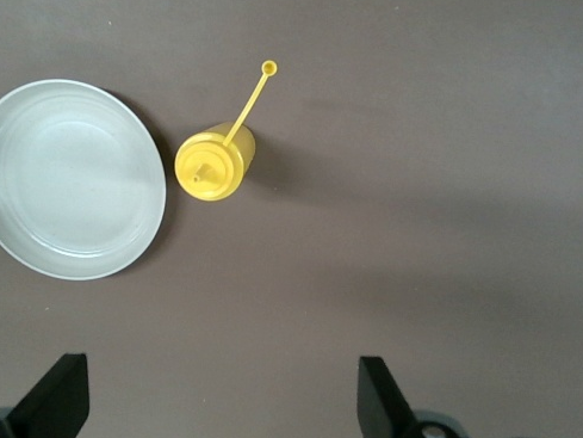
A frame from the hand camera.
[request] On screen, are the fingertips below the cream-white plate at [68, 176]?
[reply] yes
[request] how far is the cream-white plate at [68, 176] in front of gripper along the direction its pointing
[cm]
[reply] 31.0
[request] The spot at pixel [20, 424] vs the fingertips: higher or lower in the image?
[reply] lower
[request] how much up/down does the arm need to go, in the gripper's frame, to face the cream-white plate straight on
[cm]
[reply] up 4.7
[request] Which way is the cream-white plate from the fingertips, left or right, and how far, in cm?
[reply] left 17.8
